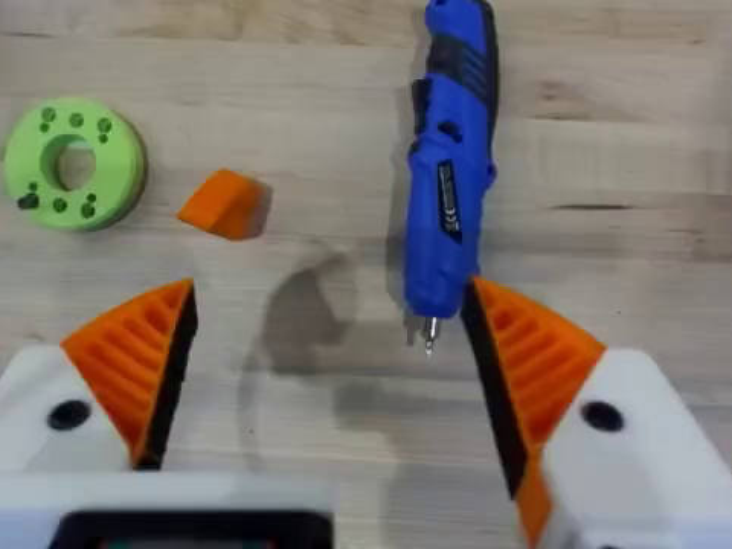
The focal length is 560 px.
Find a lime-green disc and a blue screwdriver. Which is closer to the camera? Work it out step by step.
Lime-green disc: at (75, 145), depth ~ 38.5 cm
Blue screwdriver: at (453, 153), depth ~ 33.7 cm
Depths: 33.7 < 38.5
Answer: blue screwdriver
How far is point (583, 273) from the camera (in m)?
0.373
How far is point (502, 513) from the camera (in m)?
0.373
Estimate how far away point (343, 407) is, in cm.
37.8
